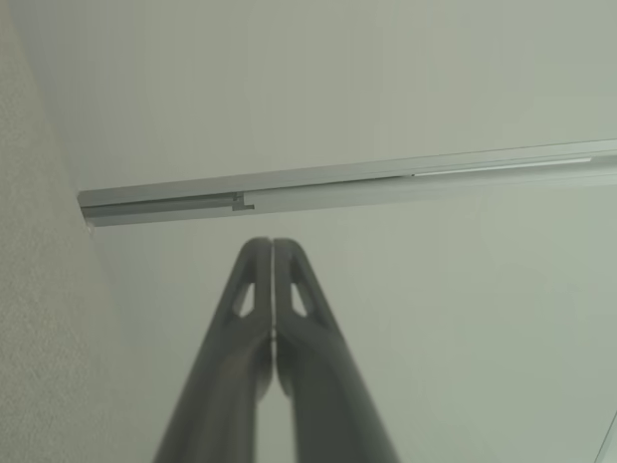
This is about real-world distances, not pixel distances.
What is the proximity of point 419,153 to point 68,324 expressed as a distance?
19.74 inches

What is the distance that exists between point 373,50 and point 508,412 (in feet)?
2.372

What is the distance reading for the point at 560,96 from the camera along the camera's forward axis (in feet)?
2.129

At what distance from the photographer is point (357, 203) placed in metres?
0.711

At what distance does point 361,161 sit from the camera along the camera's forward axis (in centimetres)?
69.7

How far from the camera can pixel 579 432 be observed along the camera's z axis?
3.278 feet

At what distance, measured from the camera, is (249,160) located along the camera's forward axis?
69.1 centimetres

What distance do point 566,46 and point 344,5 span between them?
0.944 feet

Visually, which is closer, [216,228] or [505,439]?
[216,228]

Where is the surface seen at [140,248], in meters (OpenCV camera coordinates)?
(-0.261, 0.027, 0.750)

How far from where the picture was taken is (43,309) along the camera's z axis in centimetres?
32.3

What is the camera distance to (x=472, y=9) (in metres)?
0.583

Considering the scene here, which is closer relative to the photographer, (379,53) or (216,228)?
(379,53)

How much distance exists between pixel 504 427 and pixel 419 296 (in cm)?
37.1

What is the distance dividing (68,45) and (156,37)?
0.369ft

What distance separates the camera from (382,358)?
88.0 centimetres

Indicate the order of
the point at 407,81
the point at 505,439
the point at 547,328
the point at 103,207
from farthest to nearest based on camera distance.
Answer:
the point at 505,439 → the point at 547,328 → the point at 103,207 → the point at 407,81

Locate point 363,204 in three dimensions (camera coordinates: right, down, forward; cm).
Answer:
(7.9, -3.9, 71.4)

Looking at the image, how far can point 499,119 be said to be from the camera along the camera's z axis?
665 millimetres

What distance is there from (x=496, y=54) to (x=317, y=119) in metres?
0.241

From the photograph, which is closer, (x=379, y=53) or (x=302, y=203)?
(x=379, y=53)

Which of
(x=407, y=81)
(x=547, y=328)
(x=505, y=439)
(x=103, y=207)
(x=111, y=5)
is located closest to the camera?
(x=111, y=5)

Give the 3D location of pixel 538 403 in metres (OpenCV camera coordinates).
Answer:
(0.420, 0.314, 0.950)
